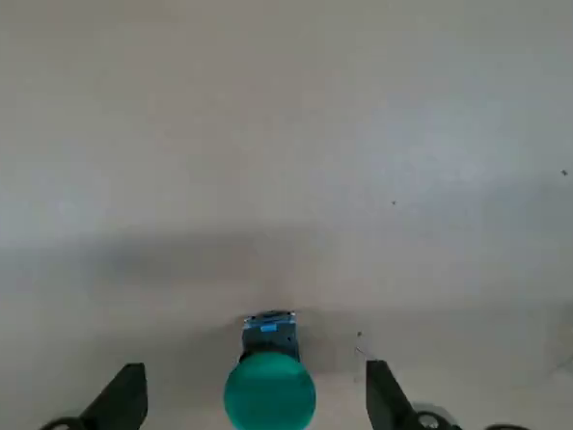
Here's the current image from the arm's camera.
In image space from the wrist cam, does the gripper go up or down toward the green button?
down

Distance of the green button from the lens in centimetres?
15

